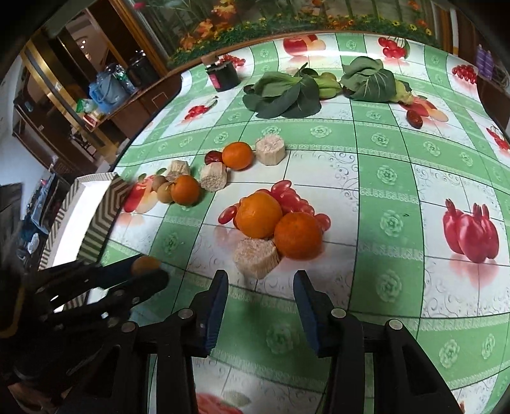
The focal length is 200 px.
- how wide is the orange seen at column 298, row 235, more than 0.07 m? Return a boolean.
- false
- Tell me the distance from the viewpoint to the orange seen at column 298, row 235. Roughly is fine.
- 5 in
